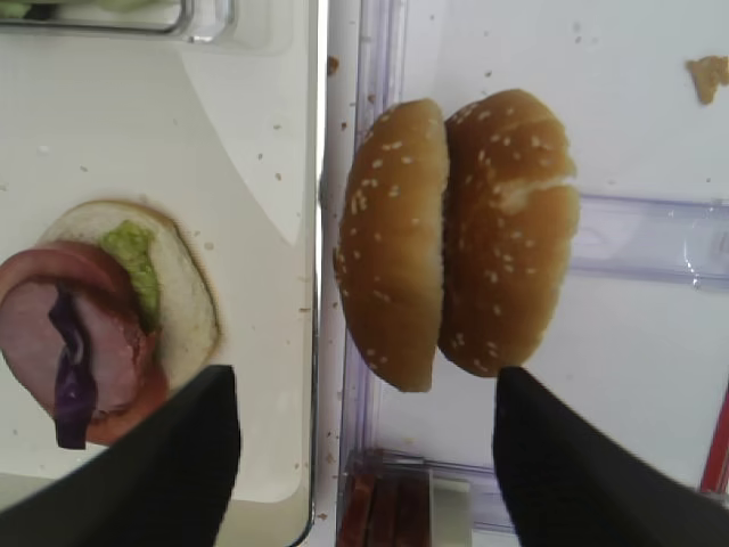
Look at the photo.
Input: Identify whichever of the plain bun at pixel (388, 261) and the crumb at pixel (333, 63) lies farther from the camera. Reply in plain English.
Output: The crumb is farther.
Input: Figure out the length of the plain bun at pixel (388, 261). Roughly is fine. Reply in plain English.
Output: 8 cm.
Input: Give the depth of the pale bottom bun at pixel (188, 321) relative to the camera. Roughly is fine. Reply in plain English.
Output: Roughly 24 cm.
